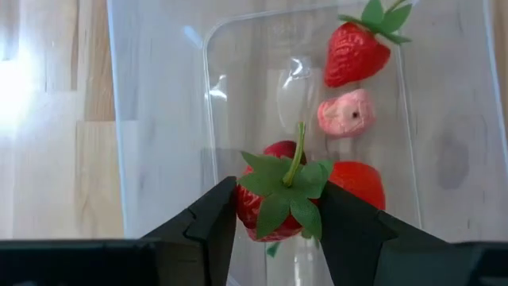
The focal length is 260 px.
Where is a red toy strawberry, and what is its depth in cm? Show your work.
Pixel: (281, 185)
Endpoints: (244, 175), (322, 189)
Size in pixels = sqrt((322 - 244)**2 + (189 - 175)**2) = 79 px
True size ~ 3.0 cm
Depth = focal length * true size / size in pixels = 260 * 3.0 / 79 = 9.9 cm
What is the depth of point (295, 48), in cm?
16.0
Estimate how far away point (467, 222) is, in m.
0.147
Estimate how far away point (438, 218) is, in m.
0.149
